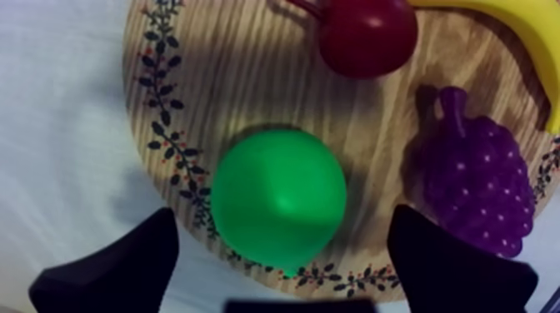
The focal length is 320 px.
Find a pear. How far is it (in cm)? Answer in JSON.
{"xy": [280, 200], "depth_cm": 13.6}
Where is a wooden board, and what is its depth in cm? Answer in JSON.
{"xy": [217, 91], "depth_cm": 17.2}
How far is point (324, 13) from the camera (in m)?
0.132
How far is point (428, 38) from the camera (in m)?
0.166
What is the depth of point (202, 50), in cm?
16.3
